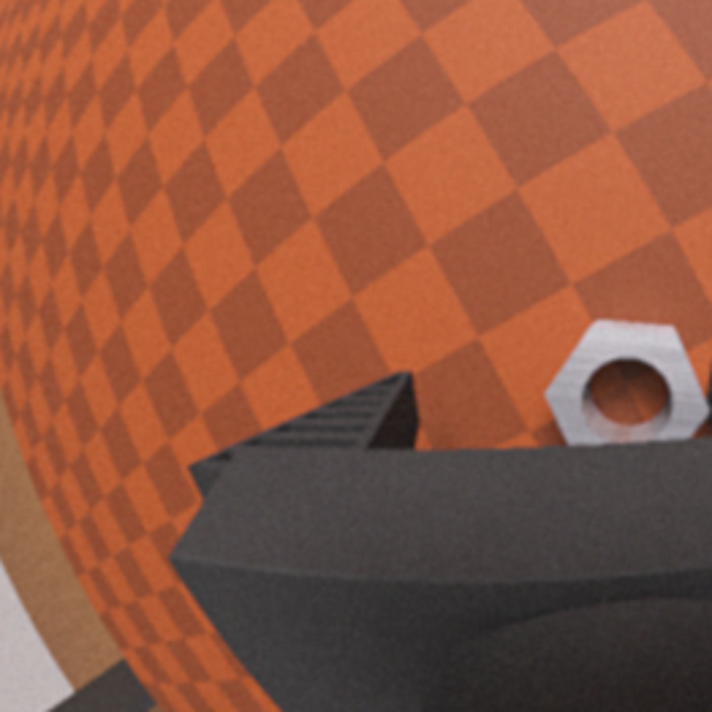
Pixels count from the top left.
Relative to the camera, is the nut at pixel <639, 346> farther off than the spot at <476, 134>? No.
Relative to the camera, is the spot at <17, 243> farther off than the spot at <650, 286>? Yes.
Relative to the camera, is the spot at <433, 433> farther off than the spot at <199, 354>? No.
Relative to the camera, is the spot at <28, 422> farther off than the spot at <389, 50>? Yes.
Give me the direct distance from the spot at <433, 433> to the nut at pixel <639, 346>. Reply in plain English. 7.8 centimeters or so.
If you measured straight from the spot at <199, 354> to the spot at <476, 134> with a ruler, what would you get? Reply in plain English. About 15.0 centimeters, straight-line.
